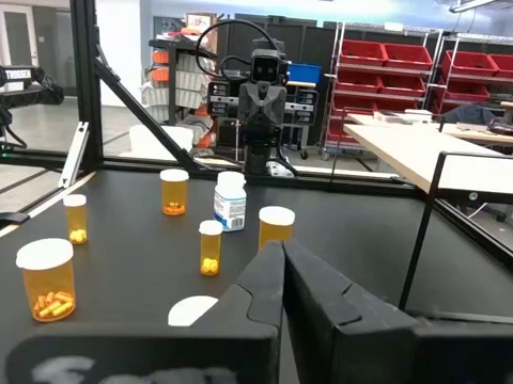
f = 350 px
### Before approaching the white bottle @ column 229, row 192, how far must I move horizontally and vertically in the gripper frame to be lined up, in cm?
3.7 left, then 12.3 down

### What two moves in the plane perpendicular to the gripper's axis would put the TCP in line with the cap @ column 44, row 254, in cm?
19.8 left, then 10.8 down

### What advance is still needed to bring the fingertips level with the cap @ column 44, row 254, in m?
0.180

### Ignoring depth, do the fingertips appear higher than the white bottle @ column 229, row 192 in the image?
no

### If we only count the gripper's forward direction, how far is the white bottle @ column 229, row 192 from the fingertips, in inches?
15.1

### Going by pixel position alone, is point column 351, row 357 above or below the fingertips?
below

